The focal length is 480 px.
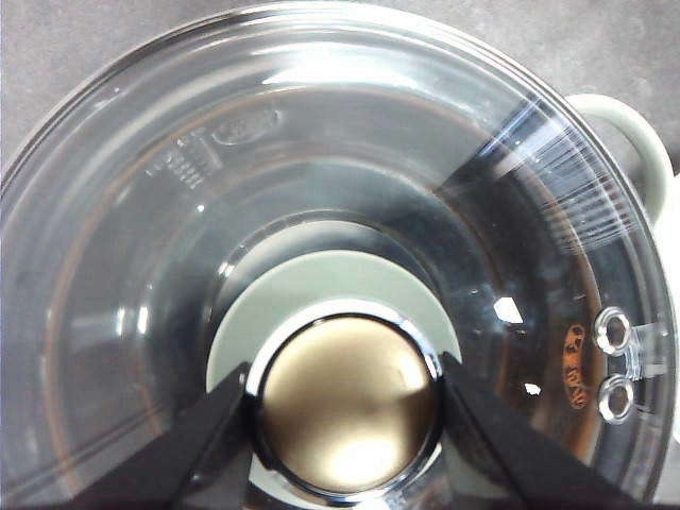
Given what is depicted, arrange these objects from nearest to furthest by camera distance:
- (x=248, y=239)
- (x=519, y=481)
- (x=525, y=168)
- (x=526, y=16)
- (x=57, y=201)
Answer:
(x=519, y=481)
(x=57, y=201)
(x=525, y=168)
(x=248, y=239)
(x=526, y=16)

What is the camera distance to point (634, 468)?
170 mm

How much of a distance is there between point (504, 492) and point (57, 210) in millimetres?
160

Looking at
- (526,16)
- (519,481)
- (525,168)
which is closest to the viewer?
(519,481)

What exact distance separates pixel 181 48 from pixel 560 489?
16.0 cm

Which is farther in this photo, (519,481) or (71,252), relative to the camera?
(71,252)

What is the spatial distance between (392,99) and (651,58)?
0.863ft

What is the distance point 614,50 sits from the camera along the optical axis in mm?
336

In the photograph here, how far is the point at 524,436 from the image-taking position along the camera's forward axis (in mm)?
81

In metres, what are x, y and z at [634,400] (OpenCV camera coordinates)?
(0.098, 0.051, 0.170)

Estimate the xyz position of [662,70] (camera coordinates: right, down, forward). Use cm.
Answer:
(21.6, -12.8, 33.8)

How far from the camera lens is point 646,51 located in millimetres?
338

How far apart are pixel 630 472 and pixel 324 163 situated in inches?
6.92

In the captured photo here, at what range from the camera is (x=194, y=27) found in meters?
0.159

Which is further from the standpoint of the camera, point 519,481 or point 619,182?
point 619,182

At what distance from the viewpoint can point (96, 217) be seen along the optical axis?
18.0 centimetres

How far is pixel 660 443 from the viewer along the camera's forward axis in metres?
0.168

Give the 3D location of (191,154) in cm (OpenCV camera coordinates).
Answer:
(-6.5, -4.0, 19.5)

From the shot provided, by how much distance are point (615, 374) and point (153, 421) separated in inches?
7.60

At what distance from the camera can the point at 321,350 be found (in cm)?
10.5

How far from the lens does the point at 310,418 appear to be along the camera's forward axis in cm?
9.2

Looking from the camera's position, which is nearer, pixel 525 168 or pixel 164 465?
pixel 164 465
